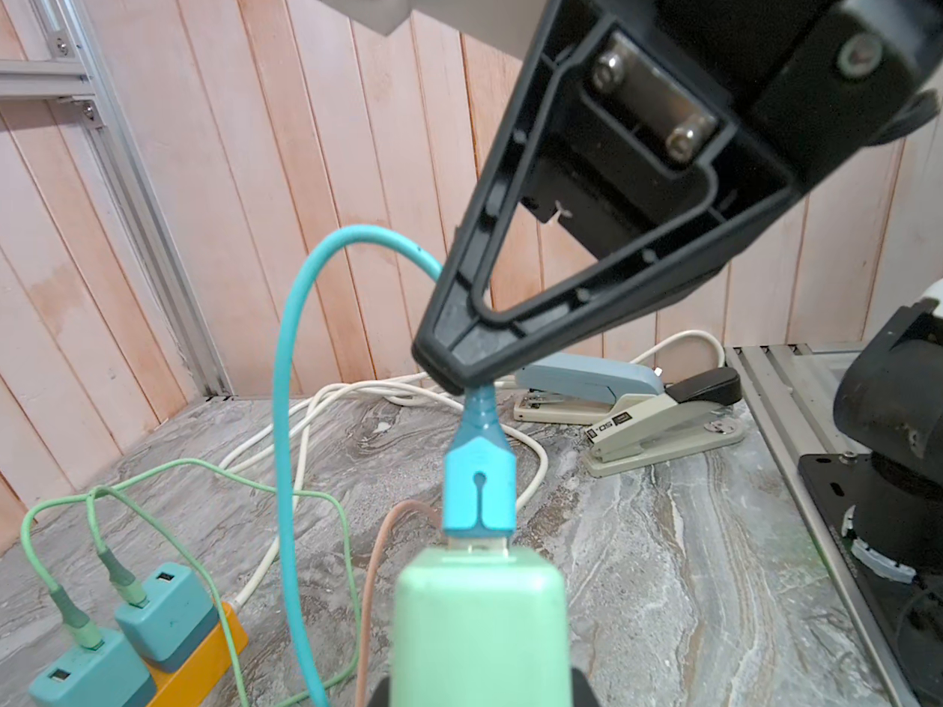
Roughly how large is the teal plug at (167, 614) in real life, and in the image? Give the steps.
True span ≈ 4.6 cm
Edges: (142, 589), (198, 644)
Span in the image = √((198 − 142)² + (644 − 589)²) = 78 px
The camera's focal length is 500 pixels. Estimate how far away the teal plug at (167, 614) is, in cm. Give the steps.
Distance = focal length × true span / span in the image = 500 × 4.6 / 78 = 29.5 cm
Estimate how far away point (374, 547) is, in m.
0.408
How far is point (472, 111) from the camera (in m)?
0.533
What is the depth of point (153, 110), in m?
0.590
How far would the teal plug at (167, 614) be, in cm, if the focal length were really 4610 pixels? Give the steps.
Distance = focal length × true span / span in the image = 4610 × 4.6 / 78 = 271.9 cm
